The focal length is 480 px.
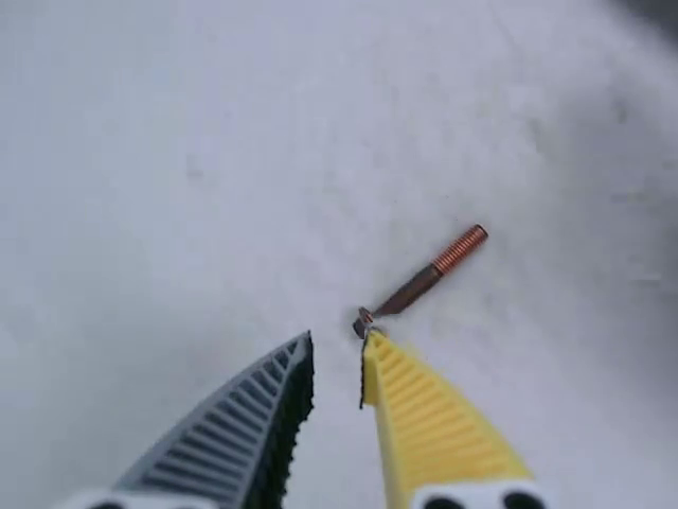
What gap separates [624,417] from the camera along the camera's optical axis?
0.21m

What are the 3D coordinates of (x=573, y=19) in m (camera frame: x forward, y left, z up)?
(0.212, -0.103, 0.104)

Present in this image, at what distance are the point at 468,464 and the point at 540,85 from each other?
0.19 metres

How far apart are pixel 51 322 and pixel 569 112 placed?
0.29m

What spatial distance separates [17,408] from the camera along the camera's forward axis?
0.28 metres

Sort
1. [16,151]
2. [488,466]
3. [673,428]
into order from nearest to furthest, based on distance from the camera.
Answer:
[488,466]
[673,428]
[16,151]

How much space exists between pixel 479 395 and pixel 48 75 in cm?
28.8

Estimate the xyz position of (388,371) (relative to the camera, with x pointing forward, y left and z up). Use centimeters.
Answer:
(10.5, -1.0, -2.6)

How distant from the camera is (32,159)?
0.899ft

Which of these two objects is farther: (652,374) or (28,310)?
(28,310)

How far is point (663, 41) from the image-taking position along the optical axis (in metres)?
0.20

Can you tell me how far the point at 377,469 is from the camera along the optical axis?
237 mm

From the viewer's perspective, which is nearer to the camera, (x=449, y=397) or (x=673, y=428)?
(x=449, y=397)

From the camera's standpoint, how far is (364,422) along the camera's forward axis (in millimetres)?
237

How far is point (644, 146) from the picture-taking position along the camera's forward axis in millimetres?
208

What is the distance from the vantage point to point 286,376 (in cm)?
10.9

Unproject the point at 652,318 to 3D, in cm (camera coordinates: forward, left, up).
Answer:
(21.0, -13.6, -2.8)

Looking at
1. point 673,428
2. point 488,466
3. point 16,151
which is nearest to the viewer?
point 488,466

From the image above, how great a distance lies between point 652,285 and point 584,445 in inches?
3.06

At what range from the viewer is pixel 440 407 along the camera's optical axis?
0.305 feet

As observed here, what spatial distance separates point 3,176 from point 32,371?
0.376 feet

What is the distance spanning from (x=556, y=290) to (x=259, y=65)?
0.18 m
